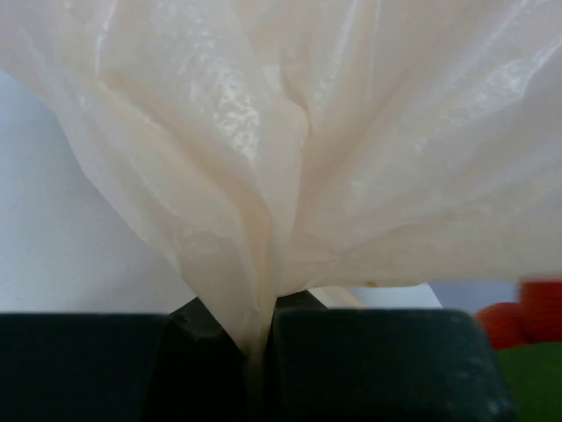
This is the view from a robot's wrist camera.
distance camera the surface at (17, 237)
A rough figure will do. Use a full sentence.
The surface at (17, 237) sits 0.21m from the camera.
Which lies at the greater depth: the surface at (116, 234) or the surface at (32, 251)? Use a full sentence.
Between the surface at (116, 234) and the surface at (32, 251), the object deeper in the scene is the surface at (116, 234).
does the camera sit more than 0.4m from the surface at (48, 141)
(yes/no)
no
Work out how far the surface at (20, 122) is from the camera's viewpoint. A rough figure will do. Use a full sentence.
From the viewpoint of this photo, the surface at (20, 122) is 0.24m away.
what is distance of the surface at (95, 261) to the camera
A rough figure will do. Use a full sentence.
The surface at (95, 261) lies at roughly 0.24m from the camera.
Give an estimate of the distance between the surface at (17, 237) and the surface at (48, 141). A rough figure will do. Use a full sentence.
The Euclidean distance from the surface at (17, 237) to the surface at (48, 141) measures 0.08m.
